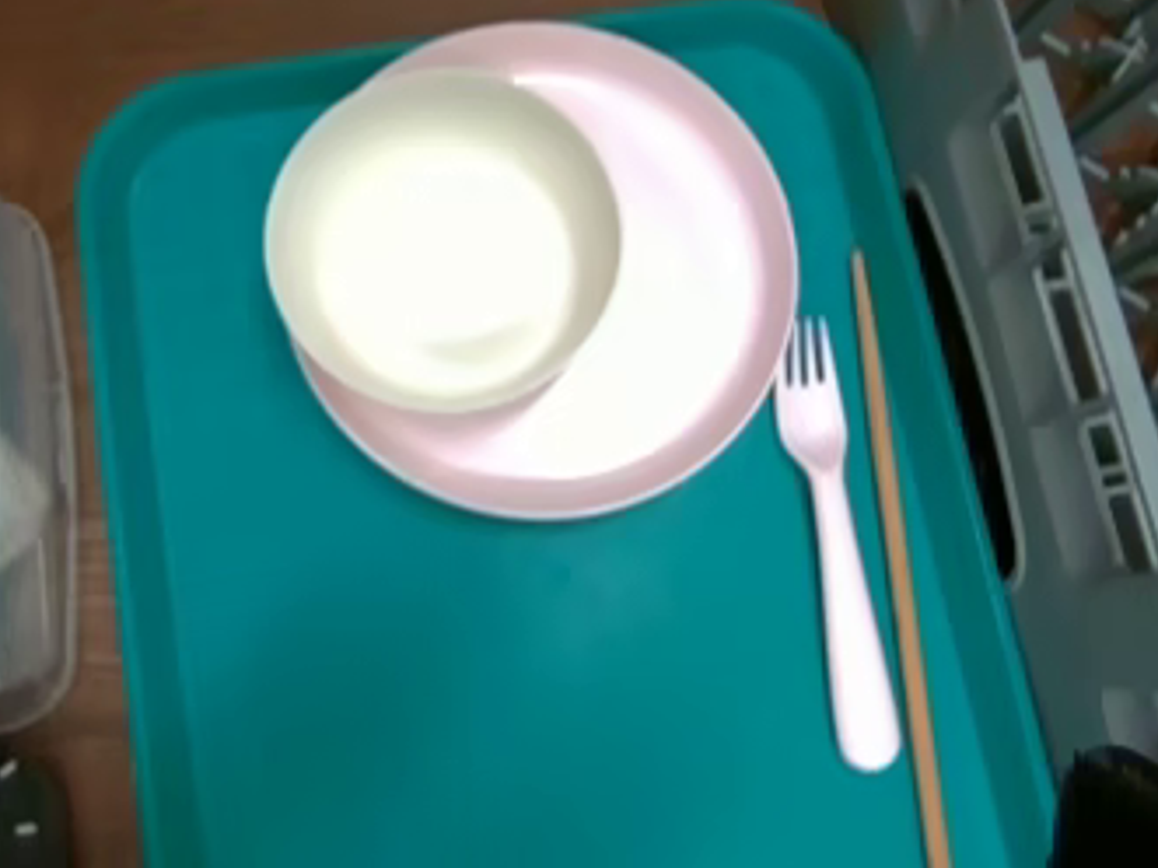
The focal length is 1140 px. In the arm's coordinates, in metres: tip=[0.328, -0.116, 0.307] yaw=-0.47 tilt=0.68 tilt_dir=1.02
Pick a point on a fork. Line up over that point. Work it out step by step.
Fork: at (806, 400)
Going straight down, the gripper lands at: (454, 682)
Error right in the image ≈ 0.126 m
Error up in the image ≈ 0.101 m
Image right, in the arm's axes = (cos(yaw), sin(yaw)) = (cos(-0.47), sin(-0.47)) = (0.892, -0.453)
Image up, in the arm's axes = (-sin(yaw), cos(yaw)) = (0.453, 0.892)
Move = error right × image right + error up × image up = 0.126 × (0.892, -0.453) + 0.101 × (0.453, 0.892) = (0.158, 0.033) m
Target = tip + move = (0.328, -0.116) + (0.158, 0.033) = (0.486, -0.083) m
Distance to move = √(0.158² + 0.033²) = 0.161 m
Lined up already (within 0.02 m)? 0.161 ≥ 0.02, so no
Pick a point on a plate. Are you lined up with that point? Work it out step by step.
Plate: at (572, 453)
Going straight down, the gripper lands at: (454, 682)
Error right in the image ≈ 0.040 m
Error up in the image ≈ 0.081 m
Image right, in the arm's axes = (cos(yaw), sin(yaw)) = (cos(-0.47), sin(-0.47)) = (0.892, -0.453)
Image up, in the arm's axes = (-sin(yaw), cos(yaw)) = (0.453, 0.892)
Move = error right × image right + error up × image up = 0.040 × (0.892, -0.453) + 0.081 × (0.453, 0.892) = (0.072, 0.054) m
Target = tip + move = (0.328, -0.116) + (0.072, 0.054) = (0.400, -0.062) m
Distance to move = √(0.072² + 0.054²) = 0.090 m
Lined up (within 0.02 m)? 0.090 ≥ 0.02, so no
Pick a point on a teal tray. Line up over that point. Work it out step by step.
Teal tray: at (502, 799)
Going straight down, the gripper lands at: (454, 682)
Error right in the image ≈ 0.017 m
Error up in the image ≈ -0.038 m
Image right, in the arm's axes = (cos(yaw), sin(yaw)) = (cos(-0.47), sin(-0.47)) = (0.892, -0.453)
Image up, in the arm's axes = (-sin(yaw), cos(yaw)) = (0.453, 0.892)
Move = error right × image right + error up × image up = 0.017 × (0.892, -0.453) + (-0.038) × (0.453, 0.892) = (-0.002, -0.042) m
Target = tip + move = (0.328, -0.116) + (-0.002, -0.042) = (0.326, -0.158) m
Distance to move = √((-0.002)² + (-0.042)²) = 0.042 m
Lined up already (within 0.02 m)? 0.042 ≥ 0.02, so no
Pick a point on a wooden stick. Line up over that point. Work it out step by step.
Wooden stick: at (869, 330)
Going straight down, the gripper lands at: (454, 682)
Error right in the image ≈ 0.152 m
Error up in the image ≈ 0.129 m
Image right, in the arm's axes = (cos(yaw), sin(yaw)) = (cos(-0.47), sin(-0.47)) = (0.892, -0.453)
Image up, in the arm's axes = (-sin(yaw), cos(yaw)) = (0.453, 0.892)
Move = error right × image right + error up × image up = 0.152 × (0.892, -0.453) + 0.129 × (0.453, 0.892) = (0.194, 0.046) m
Target = tip + move = (0.328, -0.116) + (0.194, 0.046) = (0.522, -0.070) m
Distance to move = √(0.194² + 0.046²) = 0.199 m
Lined up already (within 0.02 m)? 0.199 ≥ 0.02, so no
